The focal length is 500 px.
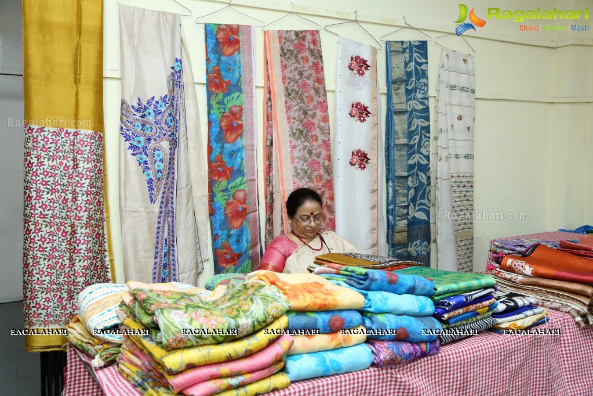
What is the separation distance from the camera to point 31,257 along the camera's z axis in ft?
8.35

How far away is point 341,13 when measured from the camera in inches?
138

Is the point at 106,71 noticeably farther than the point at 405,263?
Yes

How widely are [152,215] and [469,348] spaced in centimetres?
191

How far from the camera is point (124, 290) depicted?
5.55 ft

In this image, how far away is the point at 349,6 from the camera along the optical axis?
3568 millimetres

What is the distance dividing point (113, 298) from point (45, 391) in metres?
1.24

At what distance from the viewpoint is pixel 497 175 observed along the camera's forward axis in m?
4.41

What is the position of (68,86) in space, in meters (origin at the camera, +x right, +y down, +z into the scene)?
(-1.19, -0.58, 2.62)

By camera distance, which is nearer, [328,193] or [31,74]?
[31,74]

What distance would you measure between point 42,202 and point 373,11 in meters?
2.56

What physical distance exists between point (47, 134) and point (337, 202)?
182 centimetres

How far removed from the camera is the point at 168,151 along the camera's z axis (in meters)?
2.89

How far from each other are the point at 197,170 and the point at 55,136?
0.80 metres

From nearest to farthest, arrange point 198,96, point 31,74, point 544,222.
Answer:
point 31,74, point 198,96, point 544,222

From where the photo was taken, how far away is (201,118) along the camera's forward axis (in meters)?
3.08

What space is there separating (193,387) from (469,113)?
3.59 metres

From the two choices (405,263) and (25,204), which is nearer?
(405,263)

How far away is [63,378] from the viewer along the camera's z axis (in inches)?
97.2

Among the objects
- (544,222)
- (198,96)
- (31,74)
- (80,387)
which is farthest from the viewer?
(544,222)

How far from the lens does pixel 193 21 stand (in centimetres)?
303

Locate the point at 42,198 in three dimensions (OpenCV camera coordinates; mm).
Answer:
(-1288, 1, 2561)

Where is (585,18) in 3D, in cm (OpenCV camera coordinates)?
(263, -163, 459)
